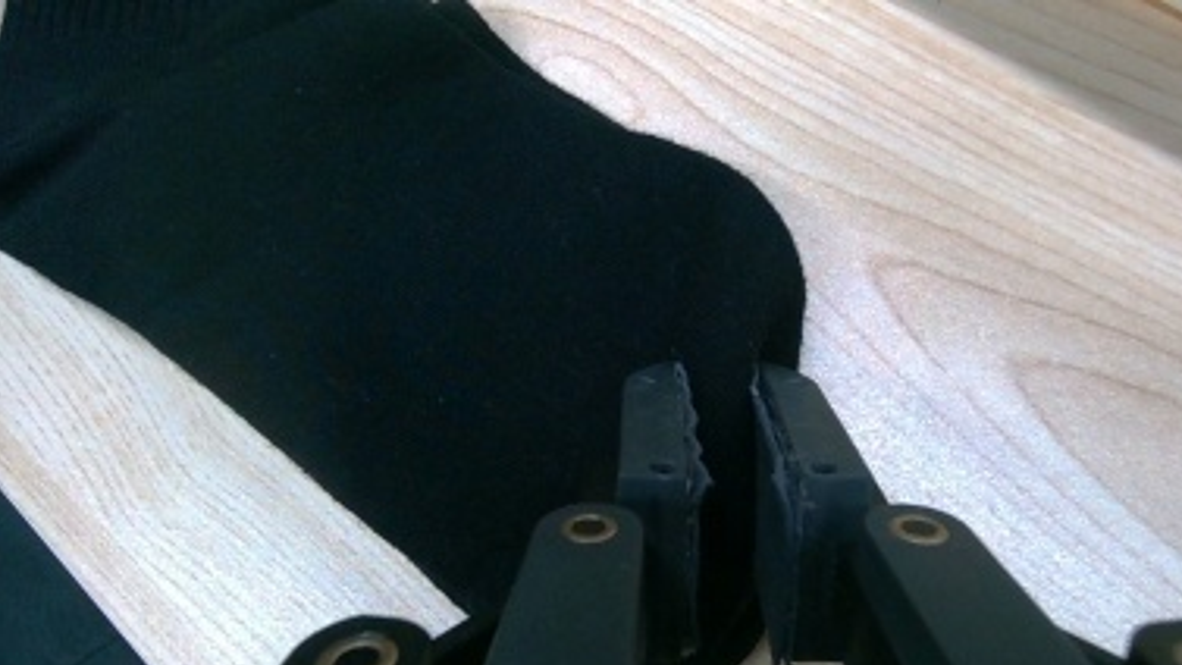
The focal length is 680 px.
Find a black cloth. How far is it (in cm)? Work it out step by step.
Pixel: (396, 243)
Opposite edges: (297, 459), (535, 75)
Size in pixels = sqrt((535 - 297)^2 + (459 - 75)^2) = 452 px
Actual size ≈ 7.8 cm
Distance from the camera = focal length * actual size / size in pixels = 680 * 7.8 / 452 = 11.7 cm
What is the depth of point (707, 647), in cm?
9.2
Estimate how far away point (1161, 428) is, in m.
0.11
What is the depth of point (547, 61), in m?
0.13
